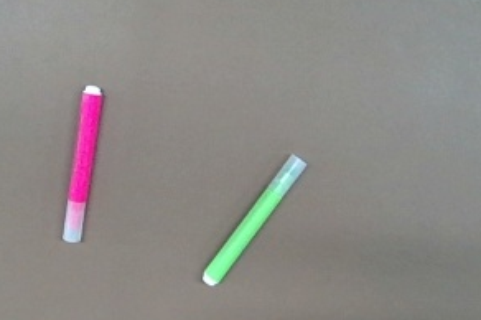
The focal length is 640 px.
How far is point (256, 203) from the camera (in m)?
0.543
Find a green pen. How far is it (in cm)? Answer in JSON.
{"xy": [294, 165], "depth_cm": 53.5}
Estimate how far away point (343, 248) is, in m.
0.557
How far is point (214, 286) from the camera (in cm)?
56.8
